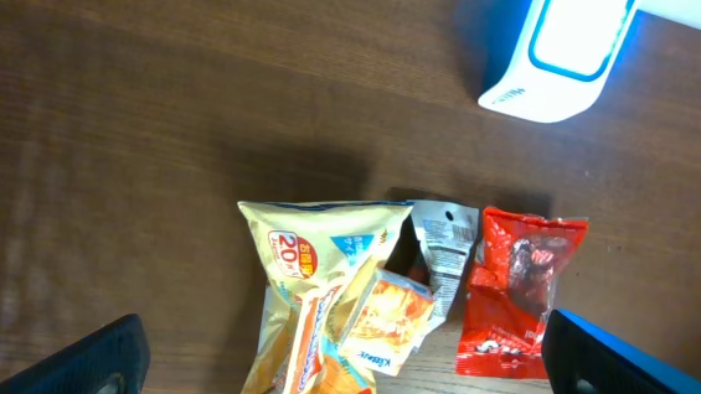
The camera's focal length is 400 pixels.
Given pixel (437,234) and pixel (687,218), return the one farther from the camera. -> pixel (687,218)
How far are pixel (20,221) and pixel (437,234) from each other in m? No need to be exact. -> 0.33
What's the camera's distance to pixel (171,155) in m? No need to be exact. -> 0.33
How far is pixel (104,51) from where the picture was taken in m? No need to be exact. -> 0.32
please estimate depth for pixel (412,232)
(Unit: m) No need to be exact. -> 0.37
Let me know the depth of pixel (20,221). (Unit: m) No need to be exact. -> 0.30
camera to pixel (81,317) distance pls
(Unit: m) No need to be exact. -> 0.31
